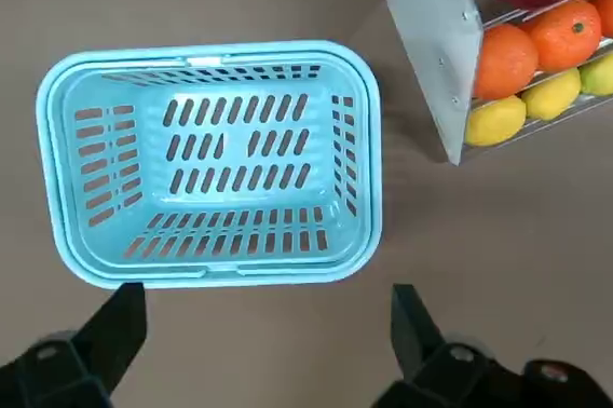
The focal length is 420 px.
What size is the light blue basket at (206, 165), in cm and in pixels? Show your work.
Physical size ≈ 32.0 cm
Edge pixels: (44, 172), (380, 159)
Apparent size = √((380 - 44)² + (172 - 159)²) = 336 px
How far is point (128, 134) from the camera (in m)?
0.53
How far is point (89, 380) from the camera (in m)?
0.08
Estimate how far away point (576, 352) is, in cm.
61.8
